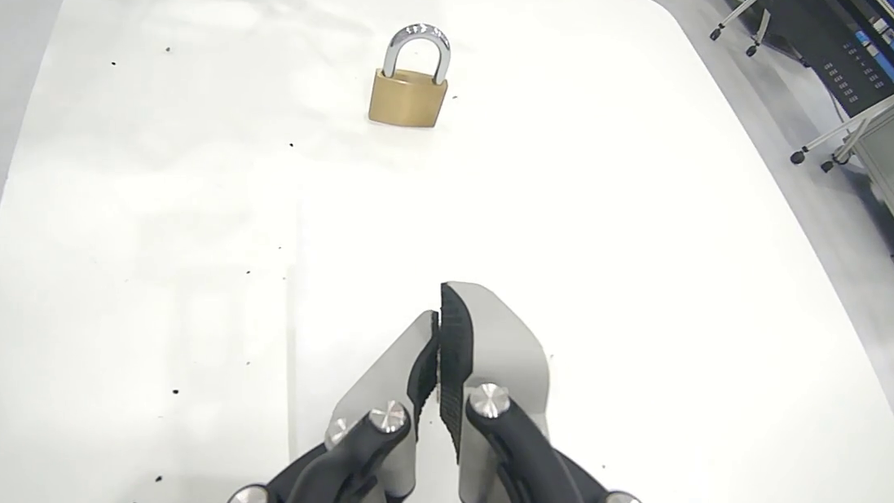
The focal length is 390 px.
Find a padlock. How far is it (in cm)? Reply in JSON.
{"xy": [405, 96], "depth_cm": 23.9}
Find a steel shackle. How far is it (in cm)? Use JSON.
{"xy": [420, 31], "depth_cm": 20.7}
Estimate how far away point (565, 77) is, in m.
0.335
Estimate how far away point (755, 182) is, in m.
0.364
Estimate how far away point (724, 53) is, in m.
2.580
